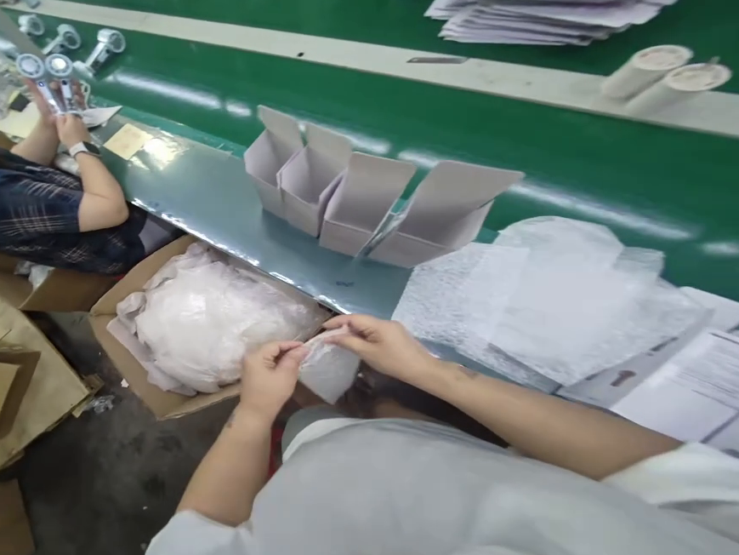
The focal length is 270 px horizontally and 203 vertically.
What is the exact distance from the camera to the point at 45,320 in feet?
3.297

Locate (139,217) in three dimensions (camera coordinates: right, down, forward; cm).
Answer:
(-64.0, -25.8, 62.7)

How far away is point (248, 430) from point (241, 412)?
0.079 feet

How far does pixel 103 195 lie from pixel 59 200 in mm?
114

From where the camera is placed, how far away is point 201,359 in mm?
579

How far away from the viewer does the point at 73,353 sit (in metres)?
1.071

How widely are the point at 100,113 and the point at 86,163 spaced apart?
26.5 cm

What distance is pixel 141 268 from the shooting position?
0.550 metres

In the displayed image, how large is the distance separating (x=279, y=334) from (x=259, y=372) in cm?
39.2

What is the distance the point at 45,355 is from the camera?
81.0cm

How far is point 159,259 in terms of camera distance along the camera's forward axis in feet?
1.897

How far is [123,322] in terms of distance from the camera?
58.5 centimetres

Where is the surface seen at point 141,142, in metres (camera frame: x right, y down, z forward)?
(-0.534, -0.483, 0.534)

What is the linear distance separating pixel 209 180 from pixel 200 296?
114.3cm

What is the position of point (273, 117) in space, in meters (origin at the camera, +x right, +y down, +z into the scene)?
(-0.114, -0.288, 0.360)

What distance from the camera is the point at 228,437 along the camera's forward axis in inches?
10.65

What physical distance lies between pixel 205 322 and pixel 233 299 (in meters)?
0.113

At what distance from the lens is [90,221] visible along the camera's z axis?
0.405 metres
